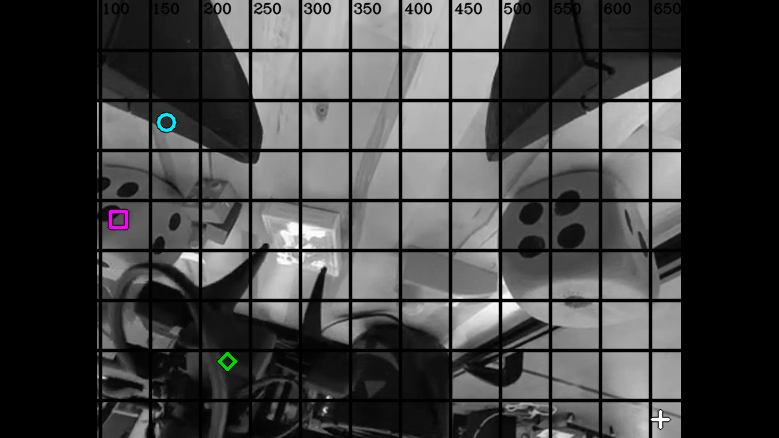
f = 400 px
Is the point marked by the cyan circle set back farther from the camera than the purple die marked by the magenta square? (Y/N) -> N
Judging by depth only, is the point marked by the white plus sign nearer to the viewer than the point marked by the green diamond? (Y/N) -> N
